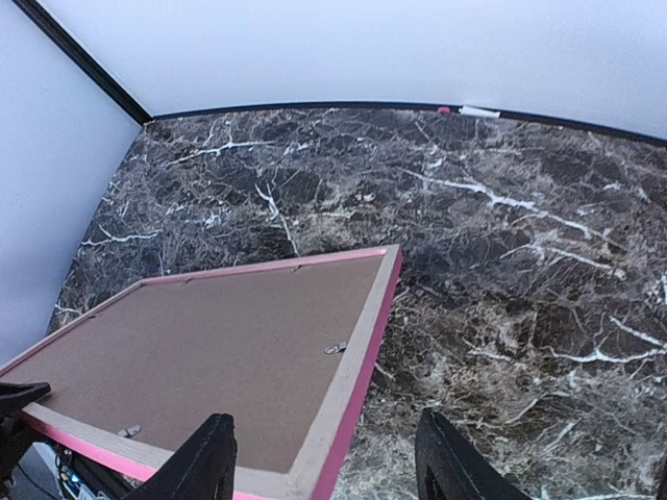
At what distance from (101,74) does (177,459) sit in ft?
3.053

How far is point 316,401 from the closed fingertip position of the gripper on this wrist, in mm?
89

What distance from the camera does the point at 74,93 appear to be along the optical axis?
65.2cm

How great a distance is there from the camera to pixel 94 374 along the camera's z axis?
0.264 metres

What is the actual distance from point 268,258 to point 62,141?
62.1 centimetres

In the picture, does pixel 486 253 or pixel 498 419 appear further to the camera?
pixel 486 253

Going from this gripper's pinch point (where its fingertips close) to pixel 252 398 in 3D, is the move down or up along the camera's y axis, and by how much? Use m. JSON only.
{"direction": "down", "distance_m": 0.034}

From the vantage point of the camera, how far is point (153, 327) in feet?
1.123

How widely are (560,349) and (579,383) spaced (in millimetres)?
46

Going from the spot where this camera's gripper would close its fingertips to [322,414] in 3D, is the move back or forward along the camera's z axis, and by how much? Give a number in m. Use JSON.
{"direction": "forward", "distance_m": 0.063}

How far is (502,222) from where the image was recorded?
404 millimetres

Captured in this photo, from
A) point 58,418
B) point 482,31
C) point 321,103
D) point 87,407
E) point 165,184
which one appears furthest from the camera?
point 165,184

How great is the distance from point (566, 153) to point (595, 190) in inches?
2.66

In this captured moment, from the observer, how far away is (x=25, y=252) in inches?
24.10

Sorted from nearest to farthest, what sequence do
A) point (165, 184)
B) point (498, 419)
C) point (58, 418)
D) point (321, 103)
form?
point (58, 418) < point (498, 419) < point (321, 103) < point (165, 184)

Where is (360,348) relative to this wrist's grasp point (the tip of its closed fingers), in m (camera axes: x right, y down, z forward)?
(0.021, 0.007, 0.116)

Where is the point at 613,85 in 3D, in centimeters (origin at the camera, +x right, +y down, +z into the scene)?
(40.0, -22.8, 34.4)

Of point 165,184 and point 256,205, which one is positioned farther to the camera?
point 165,184

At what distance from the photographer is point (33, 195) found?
0.615 m

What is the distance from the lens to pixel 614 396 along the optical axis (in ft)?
0.910

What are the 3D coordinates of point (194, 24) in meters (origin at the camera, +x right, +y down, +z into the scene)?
(-0.225, -0.392, 0.505)

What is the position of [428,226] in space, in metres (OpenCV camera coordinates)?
(0.132, -0.031, 0.437)

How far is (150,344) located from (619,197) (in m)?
0.577

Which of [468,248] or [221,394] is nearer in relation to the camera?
[221,394]

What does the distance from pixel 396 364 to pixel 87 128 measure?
0.855m

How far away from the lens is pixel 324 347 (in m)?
0.228

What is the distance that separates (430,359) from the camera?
1.222 ft
